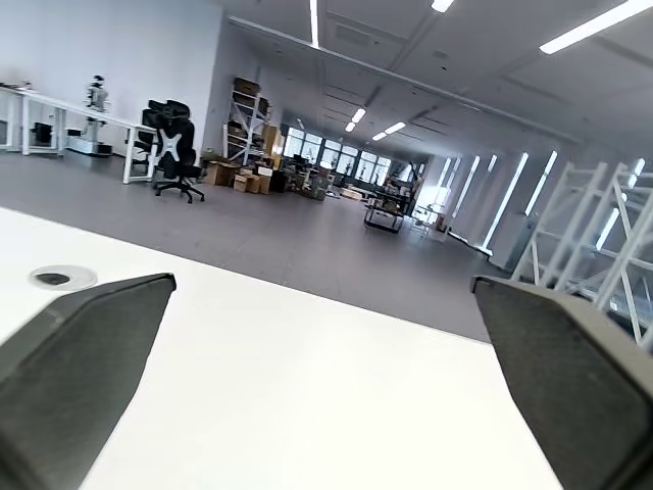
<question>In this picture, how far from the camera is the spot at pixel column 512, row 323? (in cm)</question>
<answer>7.8 cm</answer>
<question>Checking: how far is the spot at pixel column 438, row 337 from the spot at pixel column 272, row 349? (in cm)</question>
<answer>26.4 cm</answer>
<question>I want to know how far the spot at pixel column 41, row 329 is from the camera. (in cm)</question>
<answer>5.4 cm</answer>
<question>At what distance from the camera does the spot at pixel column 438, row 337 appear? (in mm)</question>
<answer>462 mm</answer>
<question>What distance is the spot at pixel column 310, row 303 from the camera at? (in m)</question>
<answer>0.444 m</answer>
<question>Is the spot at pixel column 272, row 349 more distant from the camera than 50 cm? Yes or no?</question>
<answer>no</answer>
